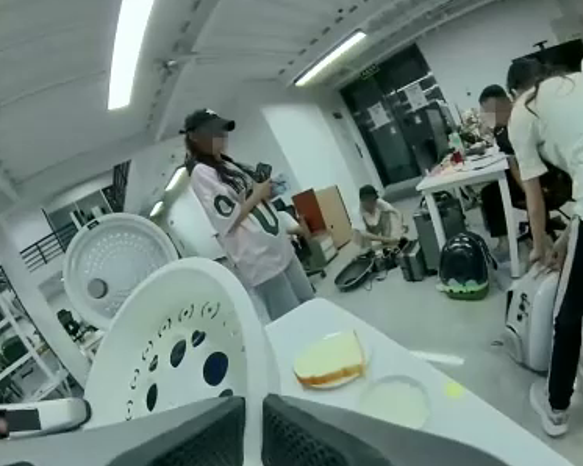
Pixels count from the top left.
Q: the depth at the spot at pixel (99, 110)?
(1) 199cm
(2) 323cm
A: (1) 199cm
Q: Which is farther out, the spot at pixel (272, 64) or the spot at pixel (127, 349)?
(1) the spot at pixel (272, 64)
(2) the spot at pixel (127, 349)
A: (1) the spot at pixel (272, 64)
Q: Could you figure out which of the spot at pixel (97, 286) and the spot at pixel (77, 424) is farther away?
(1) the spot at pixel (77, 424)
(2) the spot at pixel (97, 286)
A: (2) the spot at pixel (97, 286)
